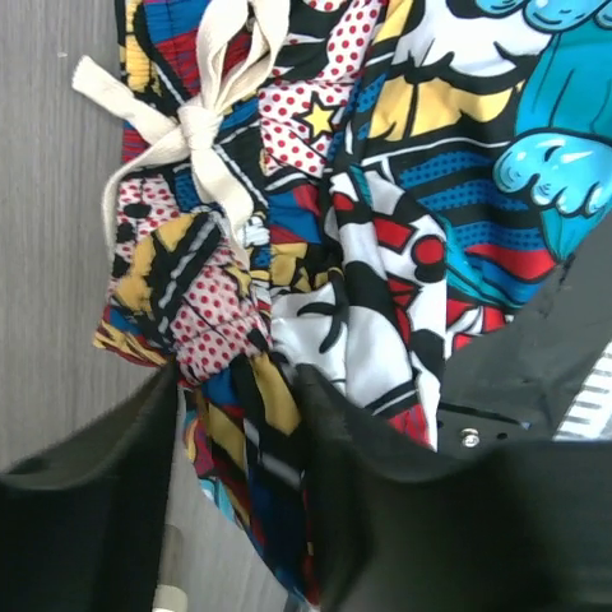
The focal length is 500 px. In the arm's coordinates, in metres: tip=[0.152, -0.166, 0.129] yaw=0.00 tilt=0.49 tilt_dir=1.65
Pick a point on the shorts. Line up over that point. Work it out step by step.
Shorts: at (380, 191)
Where the gripper would land: (252, 257)
Error right in the image ≈ 0.054 m
Error up in the image ≈ 0.040 m
Image right, in the arm's axes = (cos(yaw), sin(yaw)) = (cos(0.00), sin(0.00)) = (1.000, 0.000)
Image up, in the arm's axes = (-sin(yaw), cos(yaw)) = (0.000, 1.000)
Move = error right · image right + error up · image up = 0.054 · (1.000, 0.000) + 0.040 · (0.000, 1.000) = (0.054, 0.040) m
New position = tip + move = (0.152, -0.166) + (0.054, 0.040) = (0.206, -0.126) m
Length of the move = √(0.054² + 0.040²) = 0.067 m
Lined up already (within 0.02 m)? 0.067 ≥ 0.02, so no
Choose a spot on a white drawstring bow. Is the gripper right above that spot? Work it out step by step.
White drawstring bow: at (195, 128)
Where the gripper would land: (252, 257)
Error right in the image ≈ -0.024 m
Error up in the image ≈ 0.064 m
Image right, in the arm's axes = (cos(yaw), sin(yaw)) = (cos(0.00), sin(0.00)) = (1.000, 0.000)
Image up, in the arm's axes = (-sin(yaw), cos(yaw)) = (0.000, 1.000)
Move = error right · image right + error up · image up = -0.024 · (1.000, 0.000) + 0.064 · (0.000, 1.000) = (-0.024, 0.064) m
New position = tip + move = (0.152, -0.166) + (-0.024, 0.064) = (0.128, -0.102) m
Length of the move = √((-0.024)² + 0.064²) = 0.068 m
Lined up (within 0.02 m)? 0.068 ≥ 0.02, so no
